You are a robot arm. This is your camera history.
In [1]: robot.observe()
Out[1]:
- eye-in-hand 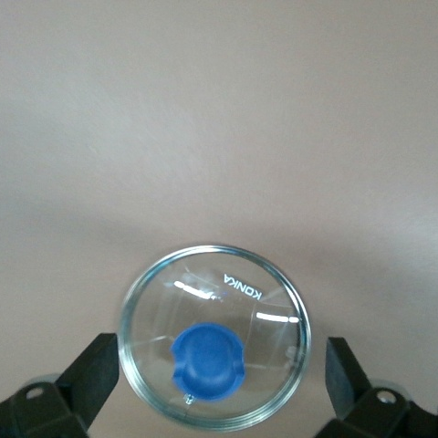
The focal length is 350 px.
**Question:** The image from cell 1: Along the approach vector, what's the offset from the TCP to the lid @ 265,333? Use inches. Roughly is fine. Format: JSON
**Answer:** {"estimate_in": 6}

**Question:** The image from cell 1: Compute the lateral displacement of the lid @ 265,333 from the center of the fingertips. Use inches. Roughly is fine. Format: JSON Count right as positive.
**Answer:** {"right_in": 1}

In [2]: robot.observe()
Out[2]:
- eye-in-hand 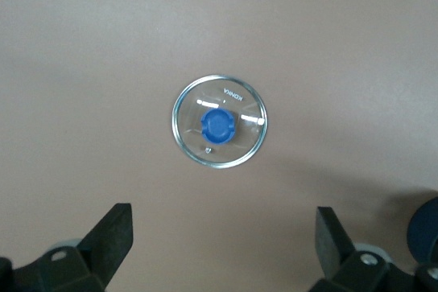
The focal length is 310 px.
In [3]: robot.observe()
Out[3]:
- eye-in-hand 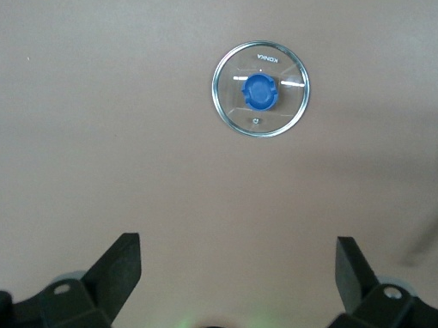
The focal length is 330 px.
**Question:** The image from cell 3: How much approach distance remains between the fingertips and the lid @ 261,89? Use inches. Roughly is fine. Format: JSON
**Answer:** {"estimate_in": 15}

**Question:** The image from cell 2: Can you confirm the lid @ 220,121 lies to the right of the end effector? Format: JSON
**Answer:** {"estimate": false}

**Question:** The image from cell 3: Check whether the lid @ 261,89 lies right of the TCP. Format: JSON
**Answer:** {"estimate": true}

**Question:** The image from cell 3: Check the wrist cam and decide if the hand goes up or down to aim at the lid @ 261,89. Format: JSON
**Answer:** {"estimate": "up"}

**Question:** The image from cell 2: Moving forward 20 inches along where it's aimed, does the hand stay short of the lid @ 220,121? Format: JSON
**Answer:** {"estimate": false}

